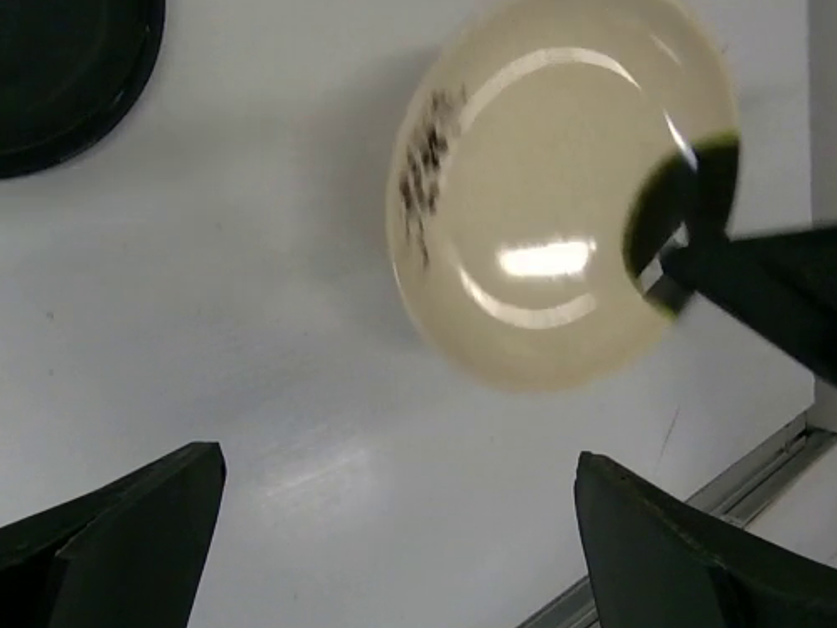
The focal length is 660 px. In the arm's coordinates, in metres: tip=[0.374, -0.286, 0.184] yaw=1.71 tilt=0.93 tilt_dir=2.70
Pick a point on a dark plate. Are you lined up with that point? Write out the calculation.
Dark plate: at (10, 74)
Where the gripper would land if it went straight down: (179, 379)
Gap right in the image ~ -0.056 m
Gap up in the image ~ 0.113 m
Image right, in the arm's axes = (cos(yaw), sin(yaw)) = (cos(1.71), sin(1.71)) = (-0.139, 0.990)
Image up, in the arm's axes = (-sin(yaw), cos(yaw)) = (-0.990, -0.139)
Move = gap right * image right + gap up * image up = -0.056 * (-0.139, 0.990) + 0.113 * (-0.990, -0.139) = (-0.104, -0.071) m
Target = tip + move = (0.374, -0.286) + (-0.104, -0.071) = (0.270, -0.357) m
Distance to move = sqrt((-0.104)**2 + (-0.071)**2) = 0.126 m
Lined up (within 0.02 m)? 0.126 >= 0.02, so no
